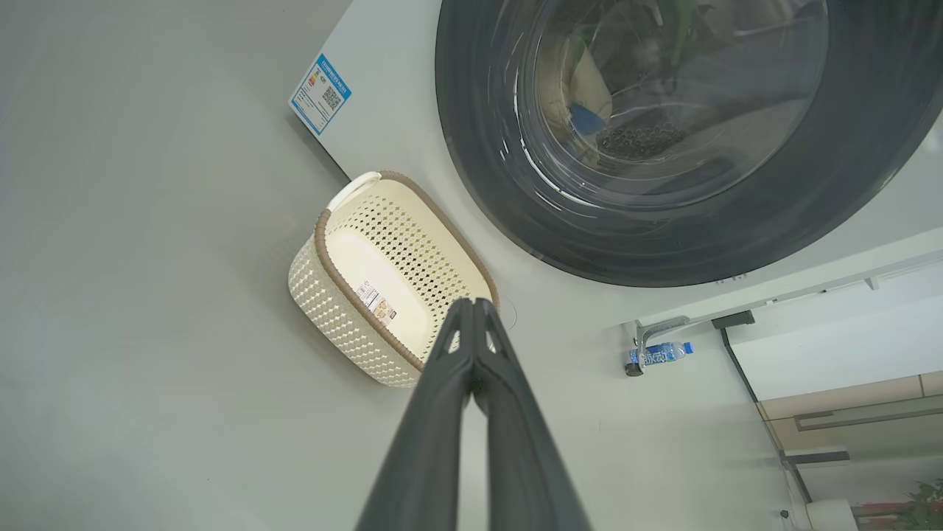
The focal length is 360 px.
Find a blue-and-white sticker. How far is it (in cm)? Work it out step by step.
Pixel: (322, 94)
Endpoints: (302, 80), (339, 108)
Apparent span = sqrt((339 - 302)^2 + (108 - 80)^2) = 46 px
Real span ≈ 7.3 cm
Distance from the camera = focal length * real span / apparent span = 360 * 7.3 / 46 = 57.1 cm
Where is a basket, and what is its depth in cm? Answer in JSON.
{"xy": [387, 264], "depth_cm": 61.7}
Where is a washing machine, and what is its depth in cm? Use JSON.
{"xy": [672, 153], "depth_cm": 45.8}
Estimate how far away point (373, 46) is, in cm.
46.8
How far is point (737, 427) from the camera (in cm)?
219.0
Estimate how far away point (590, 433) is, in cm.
92.2
